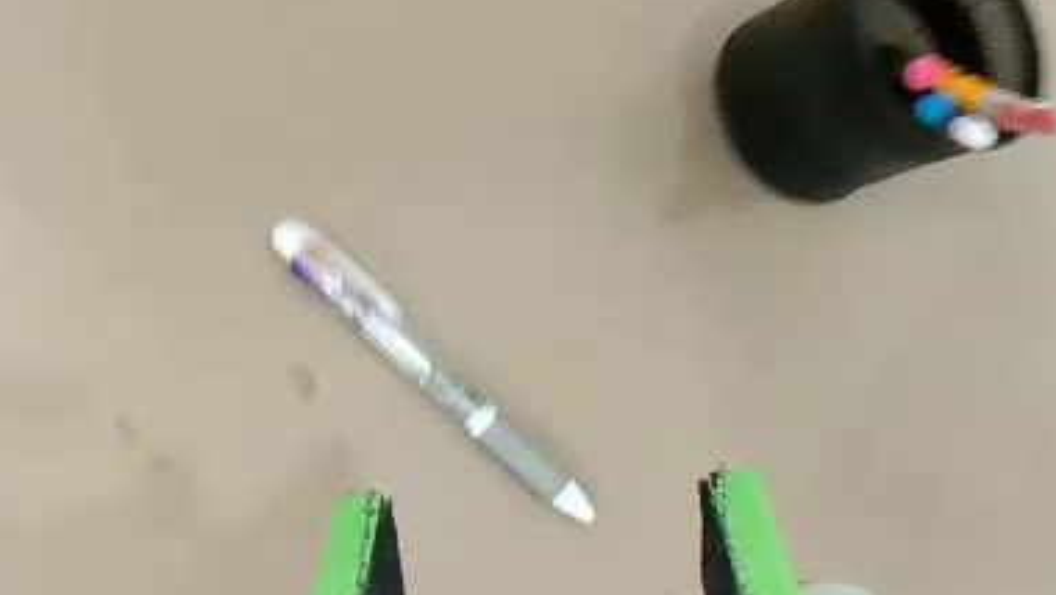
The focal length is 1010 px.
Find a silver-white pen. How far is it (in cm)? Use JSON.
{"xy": [429, 371], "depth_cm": 32.3}
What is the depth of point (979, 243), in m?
0.407
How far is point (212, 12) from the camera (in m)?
0.325
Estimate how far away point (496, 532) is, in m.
0.331
